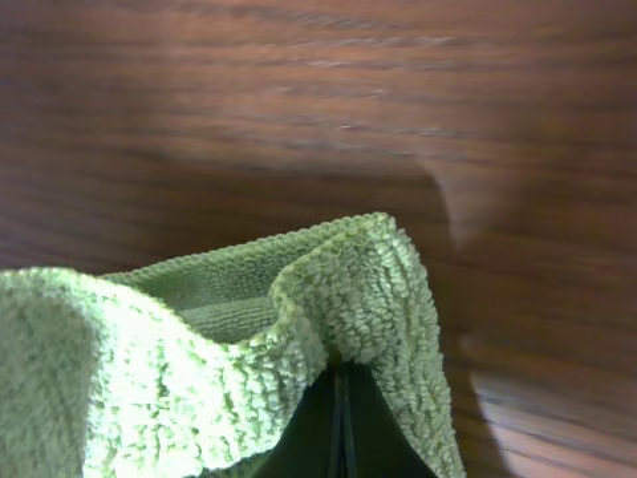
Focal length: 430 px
Relative to the camera, pixel (274, 144) sits at a depth of 4.0 inches.
Measured from the camera, pixel (449, 44) is 3.2 inches away.
The Euclidean distance from pixel (20, 453) to pixel (28, 304) measures 1.6 inches.
Pixel (59, 229) is more remote from the camera than pixel (20, 453) by 1.0 inches.
In the real scene, pixel (449, 44) and pixel (124, 367) are separated by 4.0 inches, point to point.
Pixel (28, 304) lies at roughly 4.3 inches from the camera.
